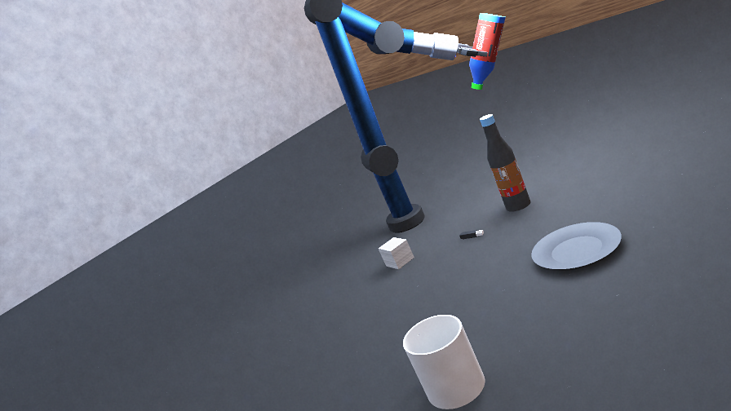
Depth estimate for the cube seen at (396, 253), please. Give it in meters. The camera is 1.30 metres from the cube seen at (396, 253).
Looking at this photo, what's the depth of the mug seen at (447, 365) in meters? Maybe 0.79 metres.
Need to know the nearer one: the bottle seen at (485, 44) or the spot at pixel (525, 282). The nearer one is the spot at pixel (525, 282).
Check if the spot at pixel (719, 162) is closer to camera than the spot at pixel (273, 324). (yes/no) Yes.
